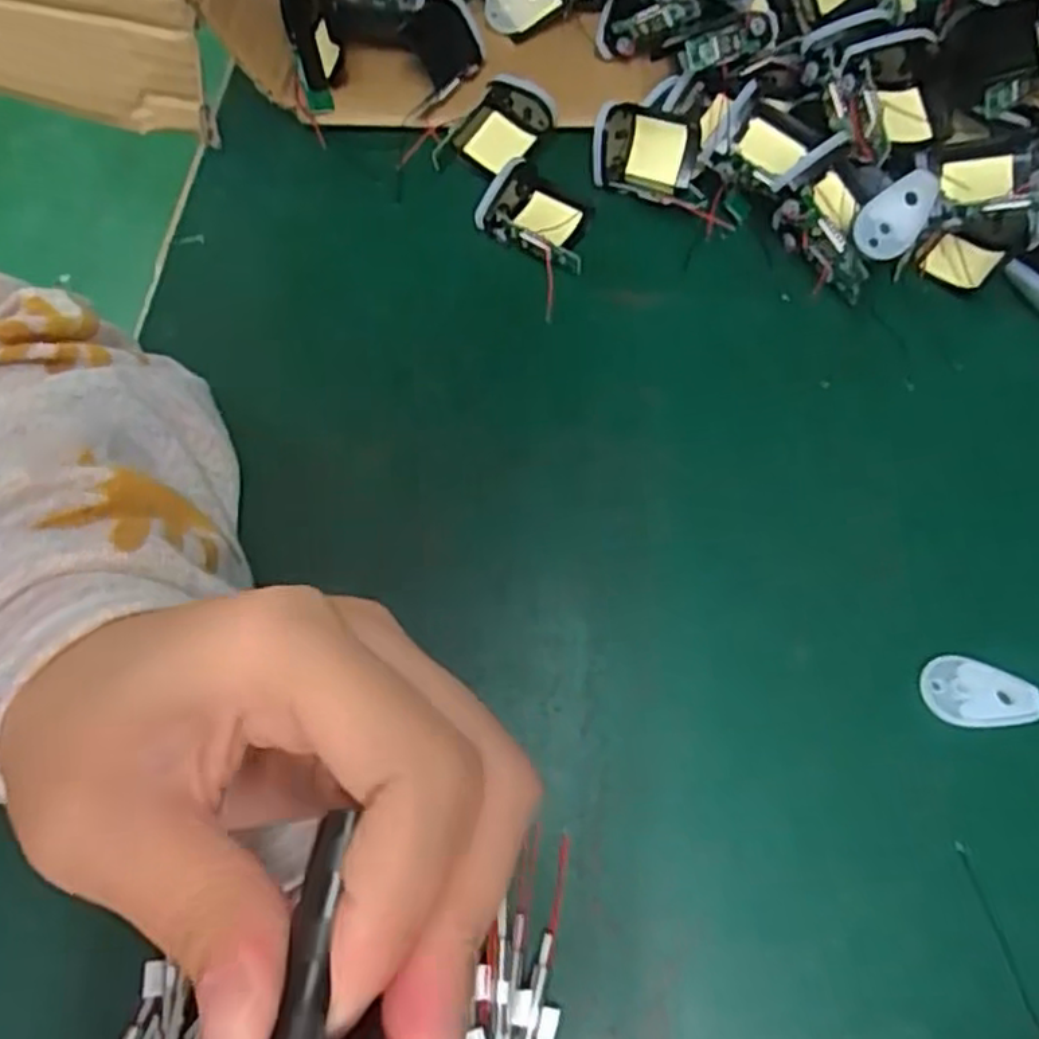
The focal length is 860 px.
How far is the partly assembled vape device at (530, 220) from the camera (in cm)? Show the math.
Edges: (487, 187), (582, 236)
Real span ≈ 4.7 cm
Span in the image = √((582 - 487)² + (236 - 187)²) = 107 px
Depth = focal length · real span / span in the image = 860 · 4.7 / 107 = 37.8 cm
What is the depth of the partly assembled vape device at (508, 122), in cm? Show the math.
Edges: (535, 89), (472, 167)
Real span ≈ 4.7 cm
Span in the image = √((535 - 472)² + (167 - 89)²) = 100 px
Depth = focal length · real span / span in the image = 860 · 4.7 / 100 = 40.4 cm
